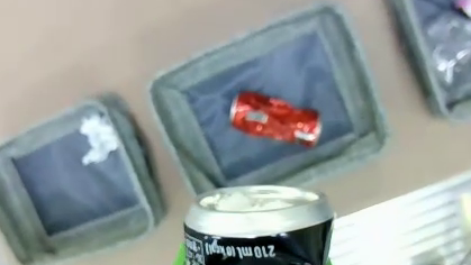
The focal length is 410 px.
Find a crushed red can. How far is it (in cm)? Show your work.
Pixel: (260, 115)
Edge pixels: (232, 108), (320, 131)
Size in pixels = √((320 − 232)² + (131 − 108)²) = 91 px
True size ≈ 12.5 cm
Distance from the camera = focal length × true size ÷ size in pixels = 410 × 12.5 ÷ 91 = 56.3 cm
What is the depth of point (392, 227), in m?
0.783
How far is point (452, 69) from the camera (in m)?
0.537
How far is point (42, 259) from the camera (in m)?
0.676
